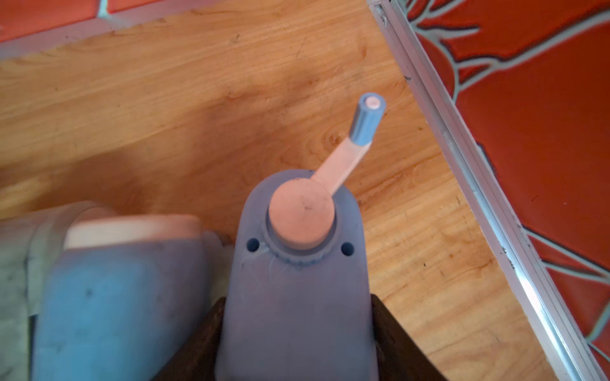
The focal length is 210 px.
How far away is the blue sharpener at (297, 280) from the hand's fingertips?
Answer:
21 millimeters.
